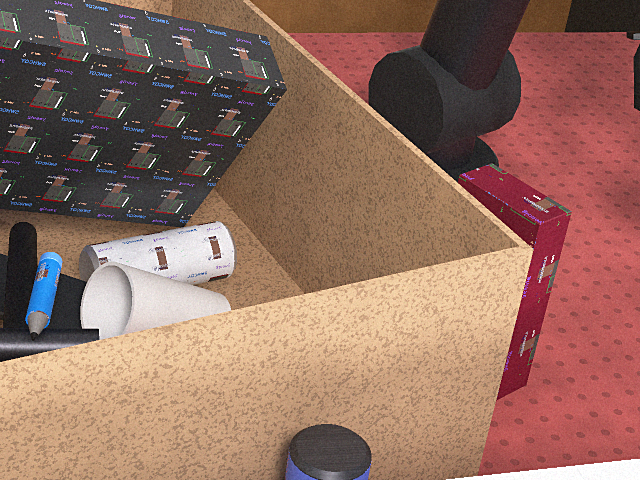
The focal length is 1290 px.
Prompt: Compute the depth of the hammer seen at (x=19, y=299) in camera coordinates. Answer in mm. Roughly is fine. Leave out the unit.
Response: 976

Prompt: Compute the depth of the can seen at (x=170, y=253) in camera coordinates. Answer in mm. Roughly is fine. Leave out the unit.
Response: 1134

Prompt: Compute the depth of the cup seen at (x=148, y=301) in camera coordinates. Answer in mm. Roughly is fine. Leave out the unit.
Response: 1007

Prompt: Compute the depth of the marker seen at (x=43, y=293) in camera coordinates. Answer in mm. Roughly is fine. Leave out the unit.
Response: 921

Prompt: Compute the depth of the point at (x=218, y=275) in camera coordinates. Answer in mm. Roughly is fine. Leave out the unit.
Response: 1166

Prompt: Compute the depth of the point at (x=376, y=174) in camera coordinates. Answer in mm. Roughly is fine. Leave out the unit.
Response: 1037

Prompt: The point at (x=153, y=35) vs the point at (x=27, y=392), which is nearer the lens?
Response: point at (x=27, y=392)

